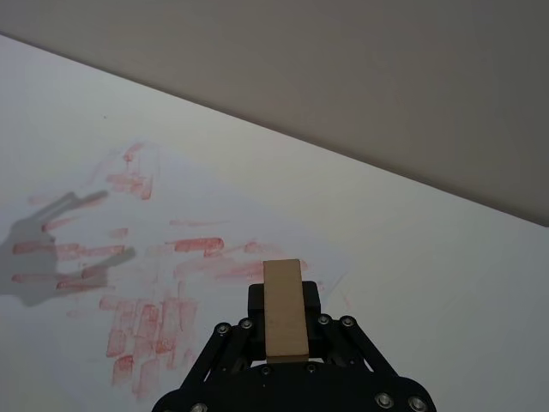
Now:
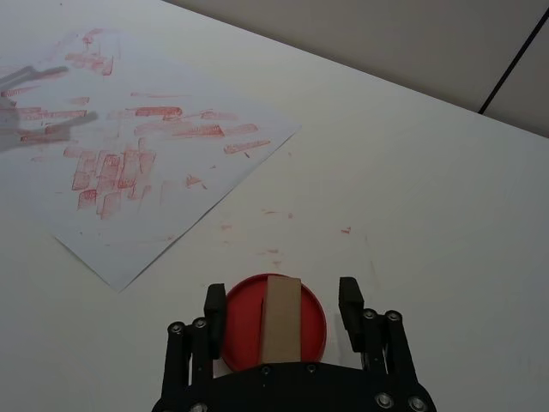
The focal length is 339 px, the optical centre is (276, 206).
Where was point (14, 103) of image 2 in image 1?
[53, 239]
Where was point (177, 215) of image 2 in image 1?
hidden
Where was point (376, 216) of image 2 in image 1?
[453, 389]
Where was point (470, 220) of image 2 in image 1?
out of view
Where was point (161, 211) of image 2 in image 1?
hidden
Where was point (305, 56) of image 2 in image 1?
[348, 164]
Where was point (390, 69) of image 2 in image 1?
[440, 176]
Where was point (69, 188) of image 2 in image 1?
[103, 354]
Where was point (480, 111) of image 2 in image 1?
out of view
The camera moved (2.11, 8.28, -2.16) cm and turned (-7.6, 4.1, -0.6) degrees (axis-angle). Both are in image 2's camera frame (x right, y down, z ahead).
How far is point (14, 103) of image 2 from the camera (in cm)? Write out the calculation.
Match in image 1: (53, 239)
Lens distortion: small
Corrected for the turn = (53, 239) rotated by (7.6, -4.1, 0.6) degrees = (17, 192)
Parallax in y = 192 − 103 = 89 px
Pixels from centre = 192 − 206 = -14 px
Depth = (focal length × move down − pixels from centre × move ahead) / parallax = (339 × 8.28 − (-14) × (-2.16)) / 89 = (2806.92 − 30.24) / 89 = 2776.68 / 89 = 31.2 cm
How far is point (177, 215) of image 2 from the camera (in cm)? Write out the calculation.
Match in image 1: hidden, so can't triangulate
Depth by eye ≈ 24.6 cm
